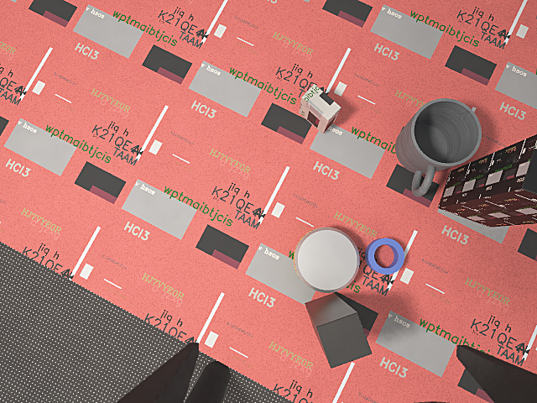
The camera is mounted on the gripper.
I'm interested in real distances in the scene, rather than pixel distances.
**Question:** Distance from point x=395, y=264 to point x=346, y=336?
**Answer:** 17.5 centimetres

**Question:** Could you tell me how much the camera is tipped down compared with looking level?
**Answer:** 83 deg

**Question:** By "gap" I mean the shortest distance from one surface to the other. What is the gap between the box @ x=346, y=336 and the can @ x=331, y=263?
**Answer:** 0.5 centimetres

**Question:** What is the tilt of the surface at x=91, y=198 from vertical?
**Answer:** 90 deg

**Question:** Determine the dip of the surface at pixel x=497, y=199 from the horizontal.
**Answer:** 90 deg

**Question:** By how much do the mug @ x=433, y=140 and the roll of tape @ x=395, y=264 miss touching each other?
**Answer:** 6.4 centimetres

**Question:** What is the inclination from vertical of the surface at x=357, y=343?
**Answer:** 90 deg

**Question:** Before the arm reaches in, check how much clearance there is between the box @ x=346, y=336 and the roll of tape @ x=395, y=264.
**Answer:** 6.0 centimetres

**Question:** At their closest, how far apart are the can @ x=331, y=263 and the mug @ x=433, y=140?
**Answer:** 9.9 centimetres

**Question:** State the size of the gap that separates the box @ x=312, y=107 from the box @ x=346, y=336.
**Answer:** 22.3 centimetres

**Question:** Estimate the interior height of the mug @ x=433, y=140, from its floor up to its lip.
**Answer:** 7.5 centimetres

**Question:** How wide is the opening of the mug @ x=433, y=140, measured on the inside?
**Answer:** 7.8 centimetres

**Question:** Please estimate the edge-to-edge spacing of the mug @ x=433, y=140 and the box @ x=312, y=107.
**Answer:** 8.7 centimetres

